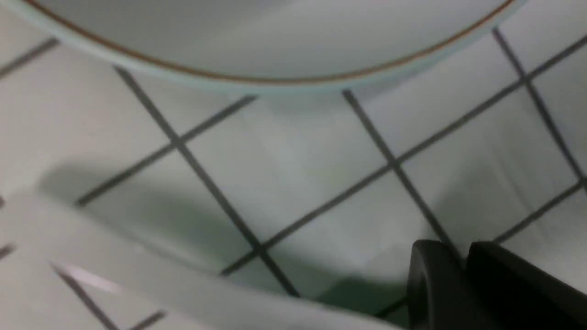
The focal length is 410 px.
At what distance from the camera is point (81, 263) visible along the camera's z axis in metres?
0.105

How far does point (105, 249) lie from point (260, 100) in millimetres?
54

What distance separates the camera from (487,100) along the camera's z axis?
0.394 ft

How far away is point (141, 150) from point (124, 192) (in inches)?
0.46

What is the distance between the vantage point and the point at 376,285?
124mm

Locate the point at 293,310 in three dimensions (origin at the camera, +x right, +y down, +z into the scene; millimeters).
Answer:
(0, 39, 114)

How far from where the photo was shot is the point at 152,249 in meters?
0.107

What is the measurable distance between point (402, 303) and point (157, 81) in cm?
9.4

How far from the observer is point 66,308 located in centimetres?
11.1

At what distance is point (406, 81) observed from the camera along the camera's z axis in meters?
0.114

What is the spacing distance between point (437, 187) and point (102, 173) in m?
0.093

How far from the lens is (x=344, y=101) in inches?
4.43

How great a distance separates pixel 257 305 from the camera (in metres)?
0.111

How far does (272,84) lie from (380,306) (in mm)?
73

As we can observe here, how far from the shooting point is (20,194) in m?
0.101

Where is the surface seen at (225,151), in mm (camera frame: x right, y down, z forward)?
(-19, -5, 113)

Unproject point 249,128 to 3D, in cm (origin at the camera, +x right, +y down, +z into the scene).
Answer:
(-1.2, -1.1, 11.2)
